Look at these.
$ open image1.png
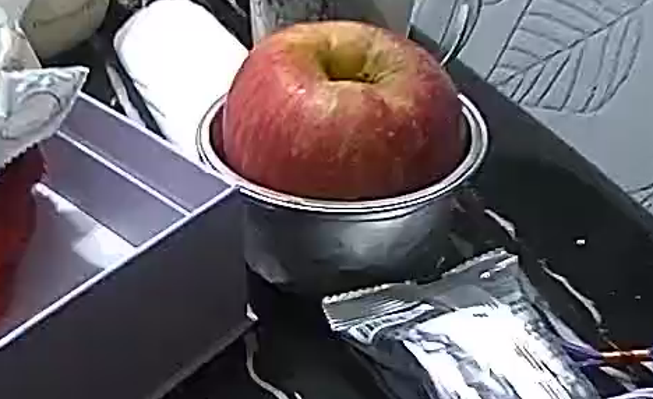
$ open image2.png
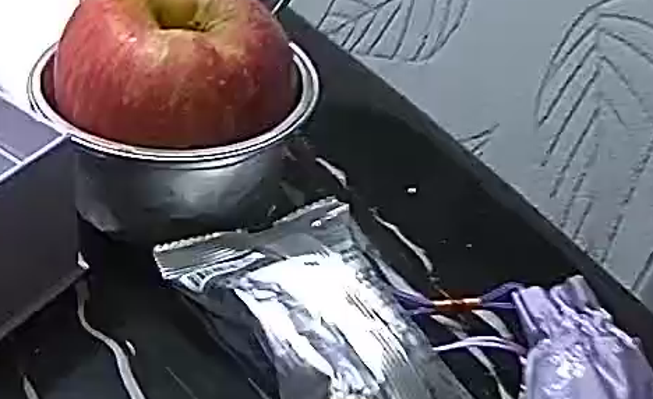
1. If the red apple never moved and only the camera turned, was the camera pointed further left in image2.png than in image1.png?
No.
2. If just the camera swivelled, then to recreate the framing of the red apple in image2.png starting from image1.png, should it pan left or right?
Right.
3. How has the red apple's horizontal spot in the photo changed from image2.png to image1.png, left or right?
Right.
